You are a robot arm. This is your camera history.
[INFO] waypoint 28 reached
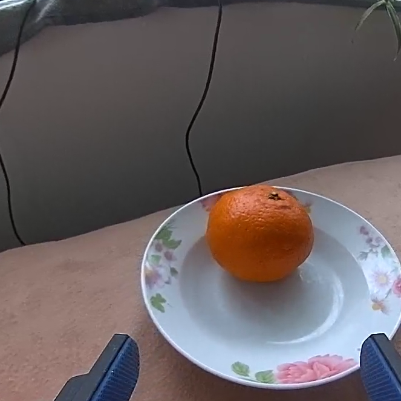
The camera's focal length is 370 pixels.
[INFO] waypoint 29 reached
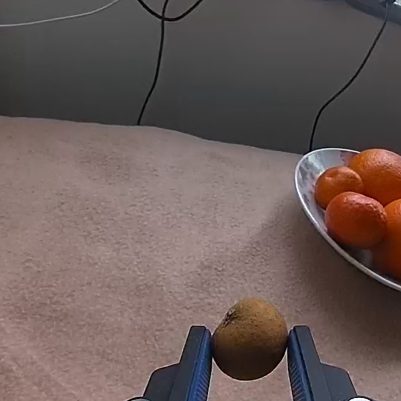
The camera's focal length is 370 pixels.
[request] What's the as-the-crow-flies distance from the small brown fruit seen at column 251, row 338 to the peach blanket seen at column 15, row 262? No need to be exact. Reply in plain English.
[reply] Straight-line distance, the small brown fruit seen at column 251, row 338 to the peach blanket seen at column 15, row 262: 16 centimetres.
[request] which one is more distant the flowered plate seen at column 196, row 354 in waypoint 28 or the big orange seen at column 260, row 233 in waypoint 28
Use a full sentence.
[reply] Checking the flowered plate seen at column 196, row 354 in waypoint 28 against the big orange seen at column 260, row 233 in waypoint 28, the farther from the camera turns out to be the big orange.
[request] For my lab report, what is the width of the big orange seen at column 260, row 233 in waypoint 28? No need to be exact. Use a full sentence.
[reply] Width-wise, the big orange seen at column 260, row 233 in waypoint 28 comes in at 7 centimetres.
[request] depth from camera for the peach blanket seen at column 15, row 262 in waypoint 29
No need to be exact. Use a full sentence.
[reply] The camera is separated from the peach blanket seen at column 15, row 262 in waypoint 29 by 19 centimetres.
